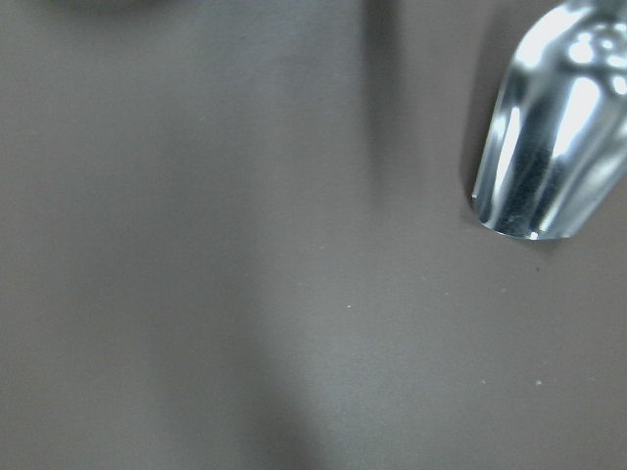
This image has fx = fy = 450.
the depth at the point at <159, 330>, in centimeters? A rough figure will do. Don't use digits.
Thirty-one centimetres
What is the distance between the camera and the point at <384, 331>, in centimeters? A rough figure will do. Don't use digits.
Thirty-one centimetres
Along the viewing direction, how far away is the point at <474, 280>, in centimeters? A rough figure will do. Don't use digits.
Thirty-one centimetres
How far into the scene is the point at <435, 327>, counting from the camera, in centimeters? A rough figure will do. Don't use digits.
Thirty-one centimetres
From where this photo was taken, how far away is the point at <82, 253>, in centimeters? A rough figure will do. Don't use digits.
Thirty centimetres
